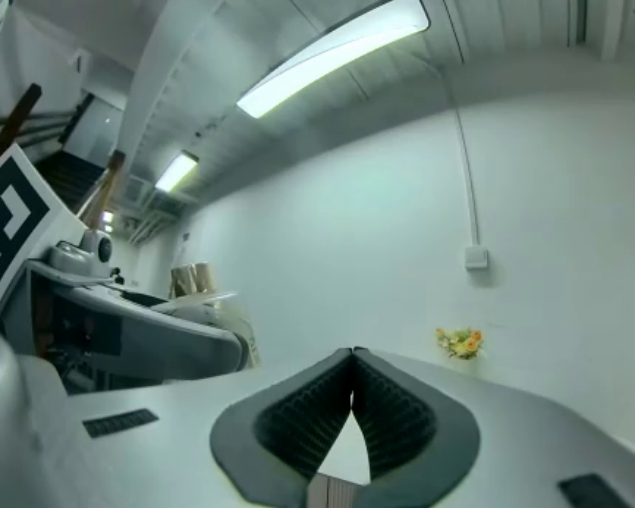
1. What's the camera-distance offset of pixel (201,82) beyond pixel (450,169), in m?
approx. 0.48 m
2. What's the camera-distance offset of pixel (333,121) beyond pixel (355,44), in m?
approx. 0.79 m
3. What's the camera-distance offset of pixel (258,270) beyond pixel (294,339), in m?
approx. 0.38 m
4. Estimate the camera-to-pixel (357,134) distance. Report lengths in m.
approx. 1.34 m
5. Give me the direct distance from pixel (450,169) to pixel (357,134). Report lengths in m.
approx. 0.72 m
